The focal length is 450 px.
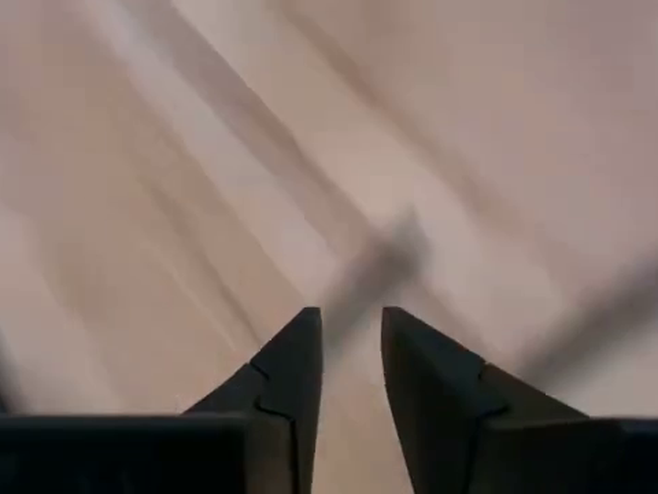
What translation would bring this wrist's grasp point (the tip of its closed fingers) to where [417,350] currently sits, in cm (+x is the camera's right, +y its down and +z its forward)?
(1.1, 0.0, -3.0)

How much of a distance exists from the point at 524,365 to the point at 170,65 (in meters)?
0.248

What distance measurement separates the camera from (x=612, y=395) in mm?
178

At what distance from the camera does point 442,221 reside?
0.685 ft

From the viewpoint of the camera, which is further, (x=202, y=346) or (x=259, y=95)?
(x=259, y=95)

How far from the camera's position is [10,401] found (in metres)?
0.212

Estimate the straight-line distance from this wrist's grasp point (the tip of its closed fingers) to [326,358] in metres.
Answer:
0.093

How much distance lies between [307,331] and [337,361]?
11.4 centimetres

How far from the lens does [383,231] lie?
0.211 m

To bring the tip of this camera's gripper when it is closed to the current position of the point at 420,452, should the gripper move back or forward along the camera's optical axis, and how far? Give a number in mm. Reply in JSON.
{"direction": "back", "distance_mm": 30}

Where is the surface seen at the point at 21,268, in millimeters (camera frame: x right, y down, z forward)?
(-171, 12, 233)

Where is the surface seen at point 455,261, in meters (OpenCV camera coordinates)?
(0.057, 0.006, 0.202)

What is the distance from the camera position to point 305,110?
237 millimetres

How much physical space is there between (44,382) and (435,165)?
0.730ft

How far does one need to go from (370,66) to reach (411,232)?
3.83 inches

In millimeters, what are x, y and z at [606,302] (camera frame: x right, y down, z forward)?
(115, 23, 189)

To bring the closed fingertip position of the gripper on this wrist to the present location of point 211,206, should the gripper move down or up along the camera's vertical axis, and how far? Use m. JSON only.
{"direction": "up", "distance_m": 0.040}

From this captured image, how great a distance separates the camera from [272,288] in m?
0.210

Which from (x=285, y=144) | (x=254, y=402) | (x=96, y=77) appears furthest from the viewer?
(x=96, y=77)

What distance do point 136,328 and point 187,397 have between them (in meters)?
0.044

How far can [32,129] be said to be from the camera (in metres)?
0.261

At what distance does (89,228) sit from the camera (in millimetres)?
234

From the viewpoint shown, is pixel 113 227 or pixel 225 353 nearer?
pixel 225 353

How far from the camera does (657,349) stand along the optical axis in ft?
0.593

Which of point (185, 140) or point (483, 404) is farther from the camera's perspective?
point (185, 140)

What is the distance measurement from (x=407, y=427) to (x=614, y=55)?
226mm

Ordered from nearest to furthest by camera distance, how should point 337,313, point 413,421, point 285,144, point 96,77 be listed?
1. point 413,421
2. point 337,313
3. point 285,144
4. point 96,77
